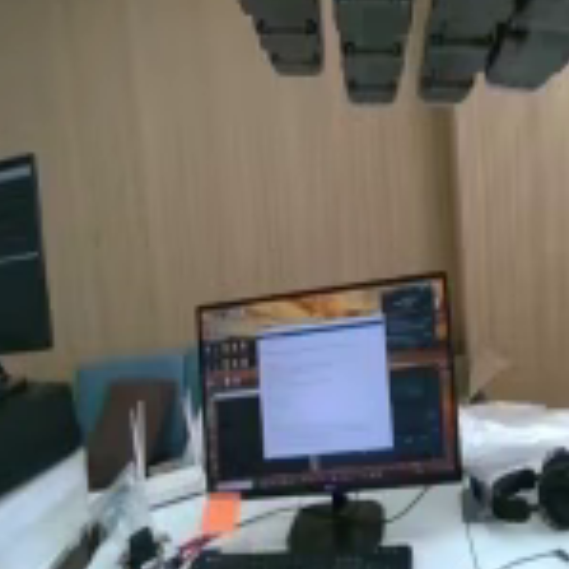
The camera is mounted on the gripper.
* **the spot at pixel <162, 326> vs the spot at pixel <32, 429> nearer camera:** spot at pixel <32, 429>
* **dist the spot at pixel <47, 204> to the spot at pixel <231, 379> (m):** 2.08
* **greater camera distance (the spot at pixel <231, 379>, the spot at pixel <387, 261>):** spot at pixel <387, 261>
